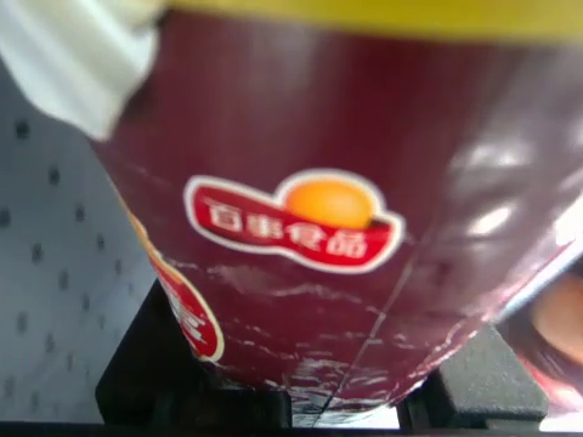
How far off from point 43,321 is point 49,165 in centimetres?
7.8

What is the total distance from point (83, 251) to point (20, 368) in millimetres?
61

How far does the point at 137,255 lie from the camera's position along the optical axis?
22.5 cm

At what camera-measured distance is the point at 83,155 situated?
0.163 m

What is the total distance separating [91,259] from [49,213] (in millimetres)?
41

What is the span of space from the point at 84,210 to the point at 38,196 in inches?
1.05

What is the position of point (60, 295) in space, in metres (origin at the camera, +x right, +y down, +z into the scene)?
(-0.110, 0.037, 0.182)

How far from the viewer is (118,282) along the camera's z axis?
21.8cm

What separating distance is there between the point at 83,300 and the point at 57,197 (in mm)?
66

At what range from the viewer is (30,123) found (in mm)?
136

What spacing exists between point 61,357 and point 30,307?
0.149 ft

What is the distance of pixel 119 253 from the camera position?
210 mm

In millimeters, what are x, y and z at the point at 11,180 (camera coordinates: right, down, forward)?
(-101, -14, 137)

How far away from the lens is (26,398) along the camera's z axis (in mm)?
186

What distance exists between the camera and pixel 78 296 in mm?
193

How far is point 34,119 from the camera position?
0.137 metres

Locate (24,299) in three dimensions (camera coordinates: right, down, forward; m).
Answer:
(-0.115, 0.035, 0.164)

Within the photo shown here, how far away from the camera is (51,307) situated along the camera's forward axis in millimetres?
180
